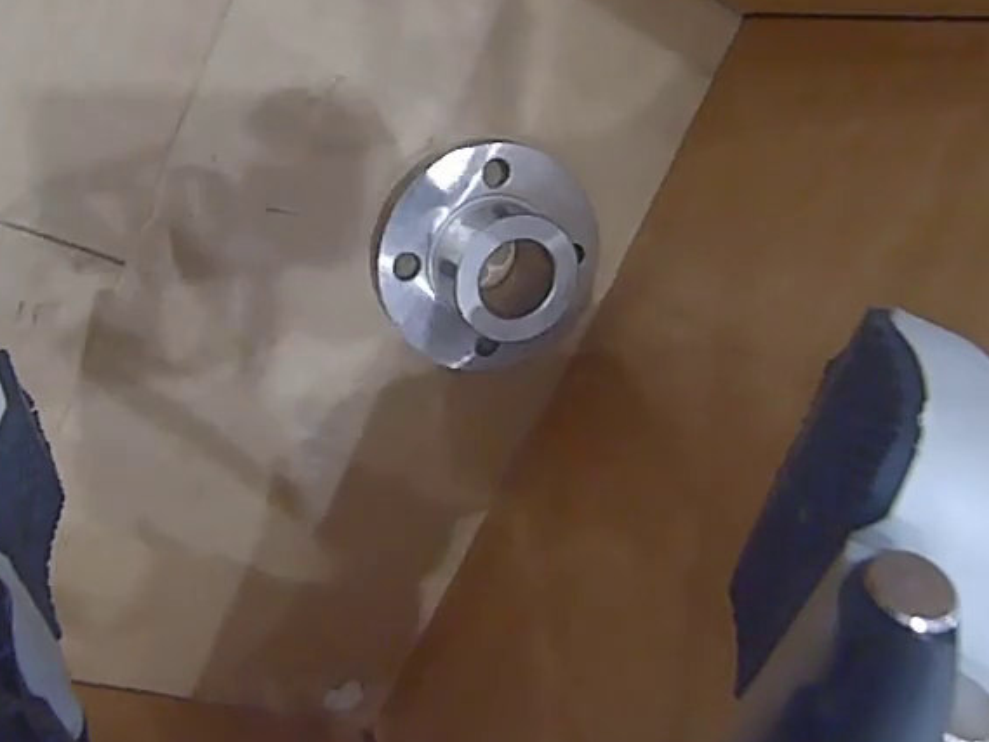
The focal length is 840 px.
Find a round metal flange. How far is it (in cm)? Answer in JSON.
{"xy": [487, 238], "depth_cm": 19.1}
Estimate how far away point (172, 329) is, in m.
0.193
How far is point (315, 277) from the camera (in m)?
0.198
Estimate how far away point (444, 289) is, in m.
0.198
